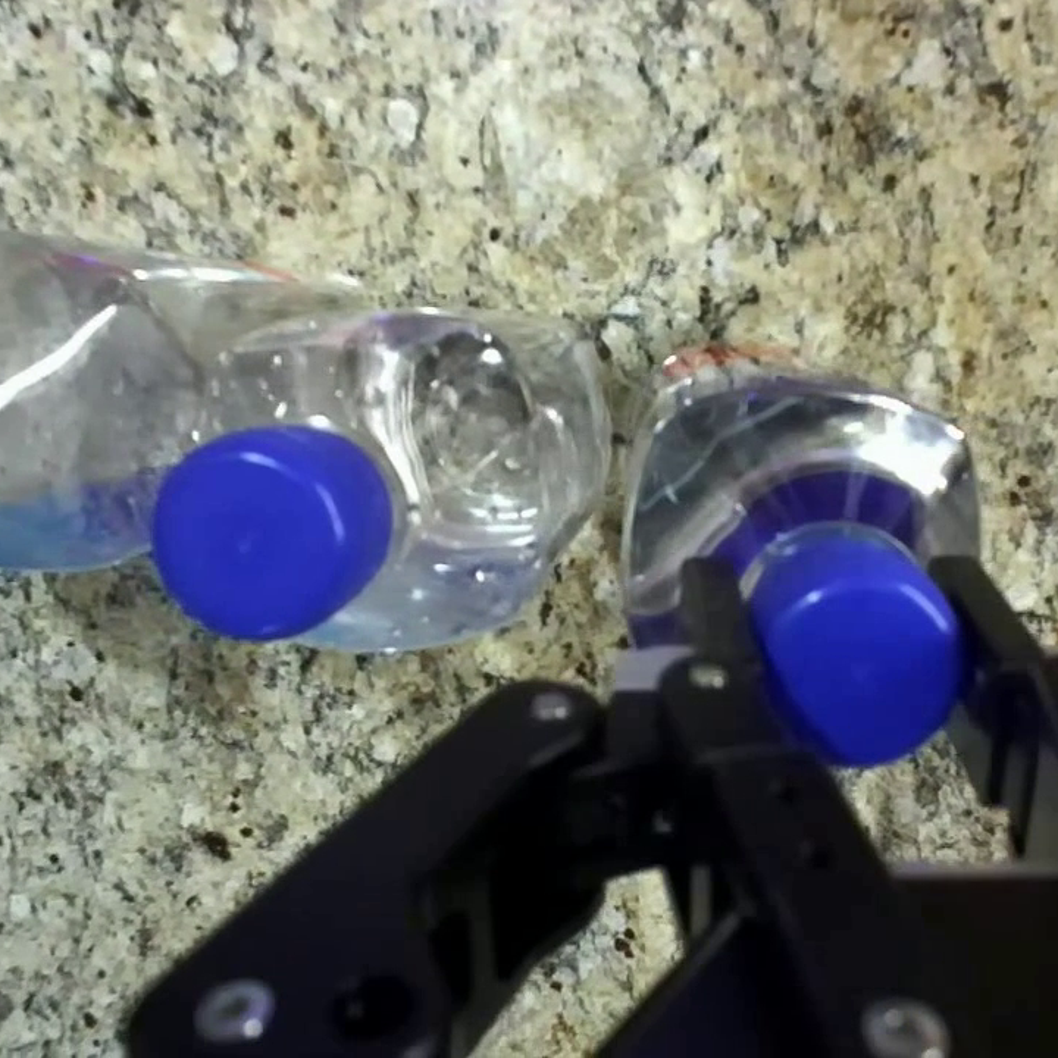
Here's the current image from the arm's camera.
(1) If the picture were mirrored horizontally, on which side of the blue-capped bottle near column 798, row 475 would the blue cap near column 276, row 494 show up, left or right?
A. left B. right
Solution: B. right
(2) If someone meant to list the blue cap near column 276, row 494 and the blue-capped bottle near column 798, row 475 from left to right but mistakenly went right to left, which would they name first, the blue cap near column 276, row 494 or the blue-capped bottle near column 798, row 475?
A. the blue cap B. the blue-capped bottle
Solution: B. the blue-capped bottle
